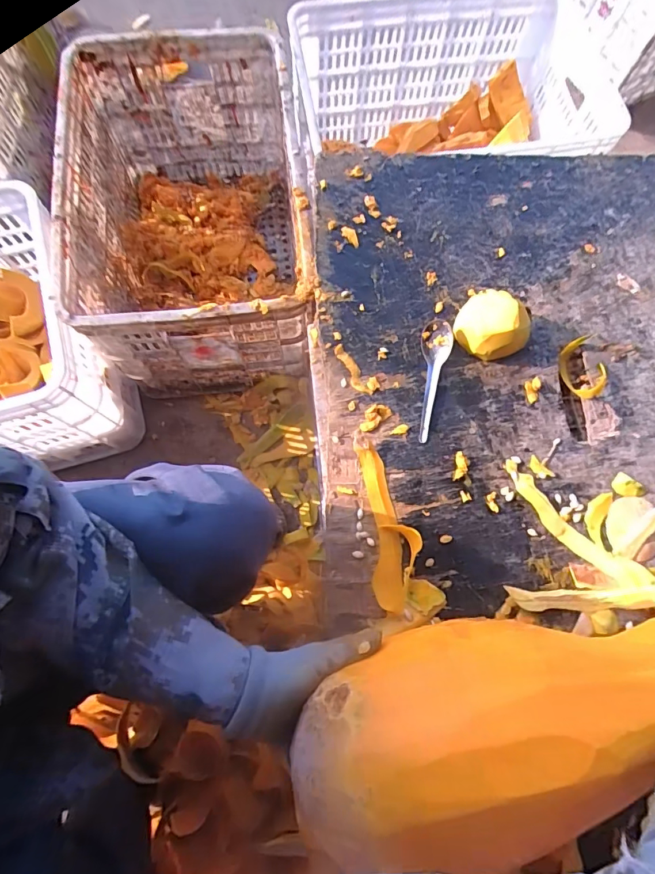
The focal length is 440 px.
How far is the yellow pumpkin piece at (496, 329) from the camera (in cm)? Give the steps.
Endpoints: (452, 326), (530, 326)
Actual span ≈ 10.1 cm
Span in the image = 530 − 452 = 78 px
Depth = focal length × actual span ÷ span in the image = 440 × 10.1 ÷ 78 = 57.0 cm
